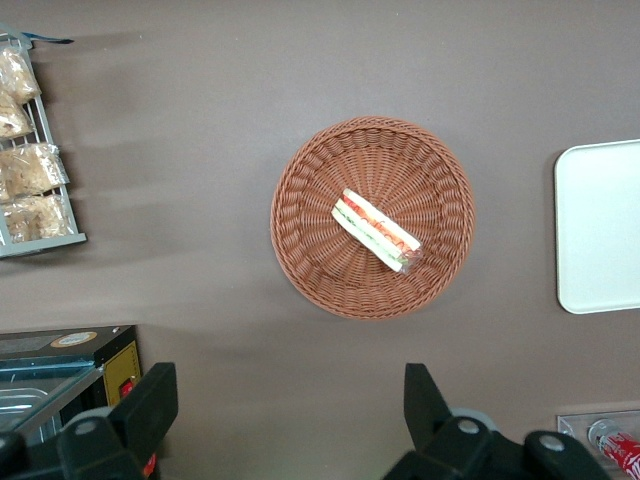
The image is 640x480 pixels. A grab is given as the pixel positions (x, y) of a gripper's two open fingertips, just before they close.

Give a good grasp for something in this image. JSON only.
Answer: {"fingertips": [[366, 259], [423, 231]]}

